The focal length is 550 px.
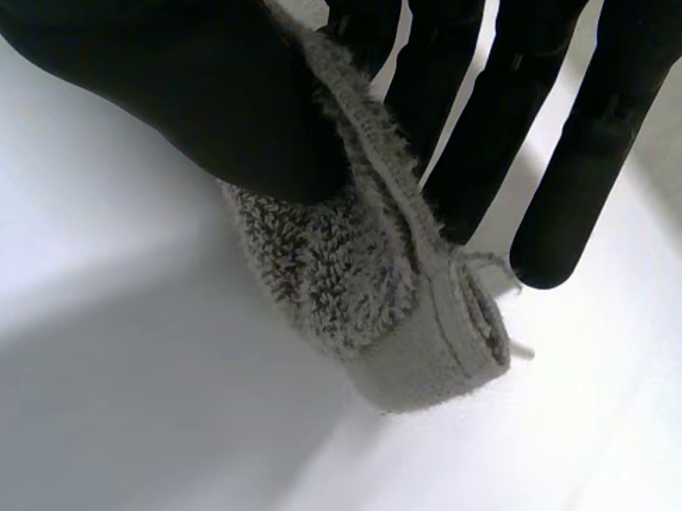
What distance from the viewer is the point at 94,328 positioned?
0.182 metres

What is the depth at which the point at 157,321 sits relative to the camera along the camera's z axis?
0.638 ft

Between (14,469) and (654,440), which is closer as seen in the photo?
(14,469)

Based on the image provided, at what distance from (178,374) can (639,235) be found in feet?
1.559

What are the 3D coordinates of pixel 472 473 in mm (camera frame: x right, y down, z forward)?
(61, 101, 249)

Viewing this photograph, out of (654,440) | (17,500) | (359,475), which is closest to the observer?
(17,500)

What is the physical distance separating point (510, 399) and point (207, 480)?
0.171 m

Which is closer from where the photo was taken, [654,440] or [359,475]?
[359,475]

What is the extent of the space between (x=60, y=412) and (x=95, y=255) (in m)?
0.053

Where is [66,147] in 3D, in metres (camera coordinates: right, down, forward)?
(-0.098, -0.038, 0.203)

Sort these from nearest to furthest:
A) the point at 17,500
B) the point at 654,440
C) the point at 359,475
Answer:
the point at 17,500 < the point at 359,475 < the point at 654,440

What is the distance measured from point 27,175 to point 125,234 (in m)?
0.036

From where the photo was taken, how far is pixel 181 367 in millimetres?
193

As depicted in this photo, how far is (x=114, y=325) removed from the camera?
0.610 feet

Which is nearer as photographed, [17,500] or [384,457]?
[17,500]

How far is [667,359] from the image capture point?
437 millimetres

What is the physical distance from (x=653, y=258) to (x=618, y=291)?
11.0 centimetres

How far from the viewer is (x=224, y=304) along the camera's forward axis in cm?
21.1

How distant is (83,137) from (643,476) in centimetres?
37.3

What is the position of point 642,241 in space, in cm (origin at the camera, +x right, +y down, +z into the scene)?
(28.9, -1.4, 51.3)

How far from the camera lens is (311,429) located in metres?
0.211

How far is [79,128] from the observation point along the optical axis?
209 mm

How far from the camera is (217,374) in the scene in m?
0.199
